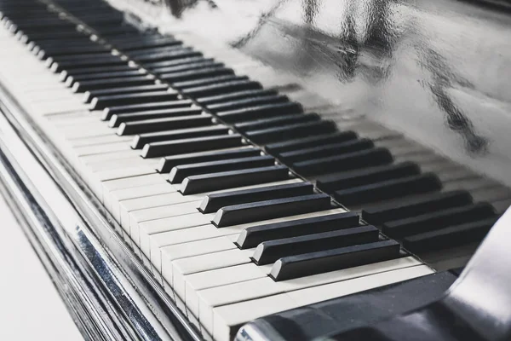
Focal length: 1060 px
| distance camera to the black key at pixel x=333, y=259 (cm) | 63.3 |
| measured depth of pixel x=495, y=189 (cm) | 59.6 |
| depth at the white key at pixel x=286, y=286 (cm) | 60.8 |
| estimated depth of pixel x=159, y=291 (cm) | 64.7 |
